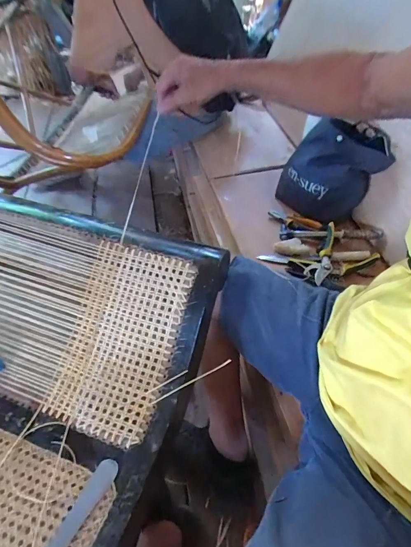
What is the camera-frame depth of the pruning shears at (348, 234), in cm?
74.6
